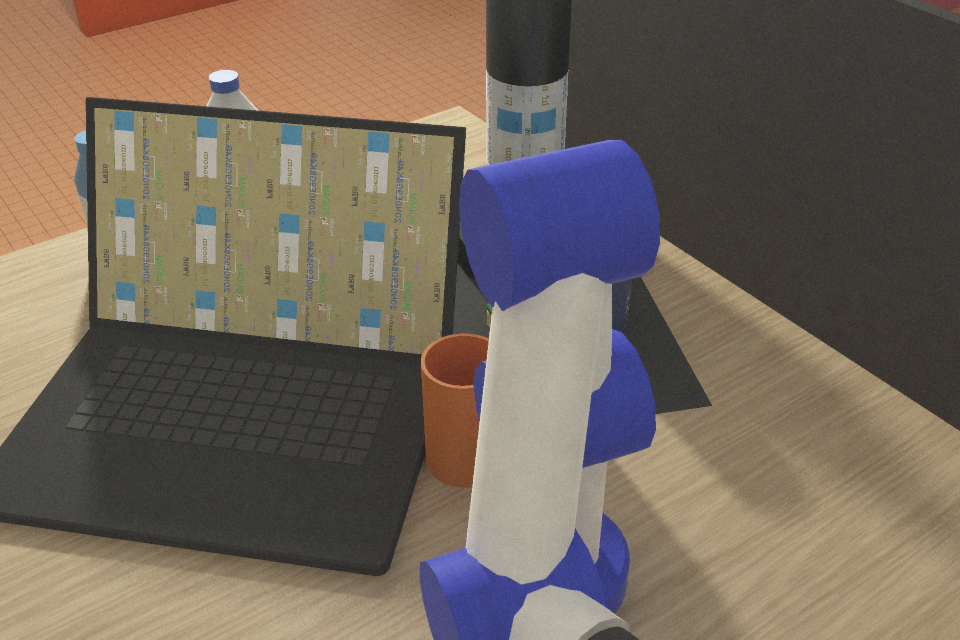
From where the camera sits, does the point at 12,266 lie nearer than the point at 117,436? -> No
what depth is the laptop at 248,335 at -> 99.6 centimeters
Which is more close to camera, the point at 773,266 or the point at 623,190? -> The point at 623,190
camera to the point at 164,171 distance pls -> 97.4 centimeters
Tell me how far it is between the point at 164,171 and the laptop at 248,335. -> 16.9 centimeters
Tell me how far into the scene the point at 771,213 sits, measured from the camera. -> 125.5 centimeters
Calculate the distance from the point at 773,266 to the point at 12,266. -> 86.4 centimeters
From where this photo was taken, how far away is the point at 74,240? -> 116.1 centimeters
